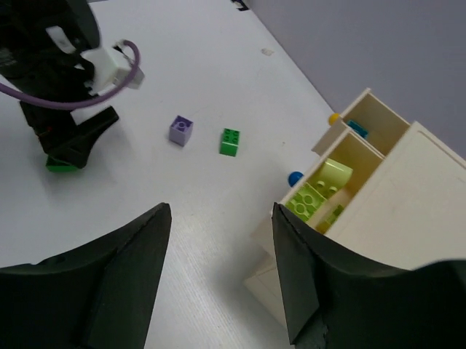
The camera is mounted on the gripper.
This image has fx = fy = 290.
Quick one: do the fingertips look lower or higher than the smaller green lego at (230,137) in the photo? lower
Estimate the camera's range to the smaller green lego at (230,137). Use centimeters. 53.9
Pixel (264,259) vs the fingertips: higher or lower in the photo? lower
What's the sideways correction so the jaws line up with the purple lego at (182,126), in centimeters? 8.7 to the left
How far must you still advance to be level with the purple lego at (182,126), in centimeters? 31.5
